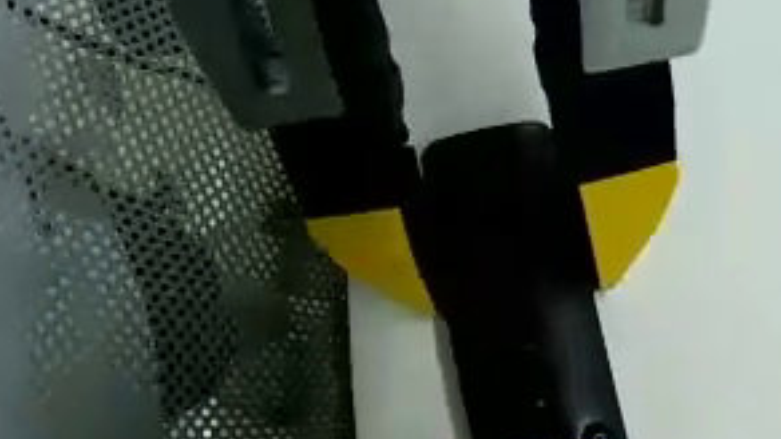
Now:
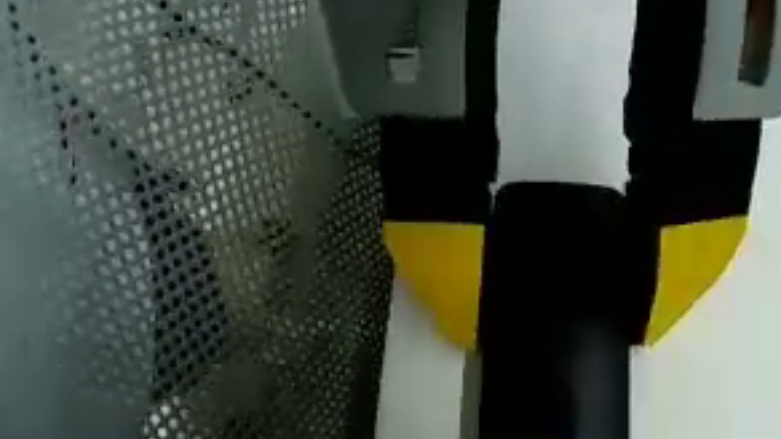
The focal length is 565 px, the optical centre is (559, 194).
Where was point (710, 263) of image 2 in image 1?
[647, 210]
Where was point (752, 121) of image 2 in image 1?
[658, 63]
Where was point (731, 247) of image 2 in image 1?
[666, 191]
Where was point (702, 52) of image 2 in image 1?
[579, 1]
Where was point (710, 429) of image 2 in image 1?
[679, 369]
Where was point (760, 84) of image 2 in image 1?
[659, 22]
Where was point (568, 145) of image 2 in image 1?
[499, 100]
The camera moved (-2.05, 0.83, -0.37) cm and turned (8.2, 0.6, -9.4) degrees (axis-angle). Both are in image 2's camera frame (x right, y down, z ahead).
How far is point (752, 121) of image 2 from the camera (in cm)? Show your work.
In image 1: (658, 63)
Lens distortion: too large to triangulate
Depth ≈ 10.6 cm
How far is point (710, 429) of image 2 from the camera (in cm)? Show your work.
In image 1: (679, 369)
Lens distortion: too large to triangulate
Depth ≈ 14.4 cm
